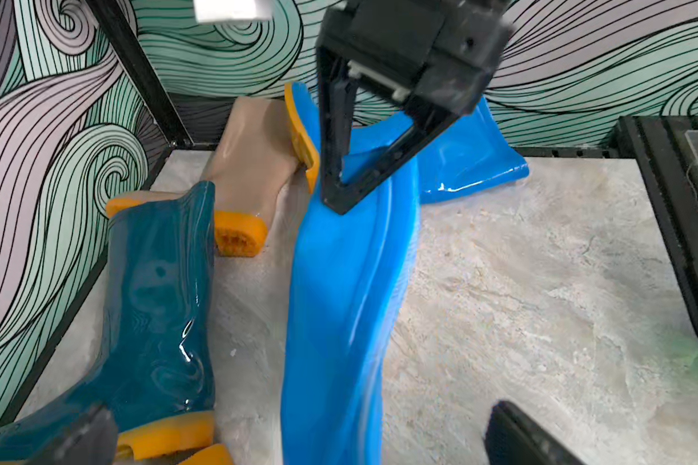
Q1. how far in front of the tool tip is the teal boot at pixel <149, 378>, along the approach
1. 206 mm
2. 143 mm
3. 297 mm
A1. 1

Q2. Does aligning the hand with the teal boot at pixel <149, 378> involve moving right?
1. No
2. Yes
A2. 1

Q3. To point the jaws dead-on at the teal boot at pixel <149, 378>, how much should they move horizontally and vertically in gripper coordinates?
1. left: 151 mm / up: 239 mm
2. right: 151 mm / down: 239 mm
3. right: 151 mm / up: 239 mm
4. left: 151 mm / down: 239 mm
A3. 4

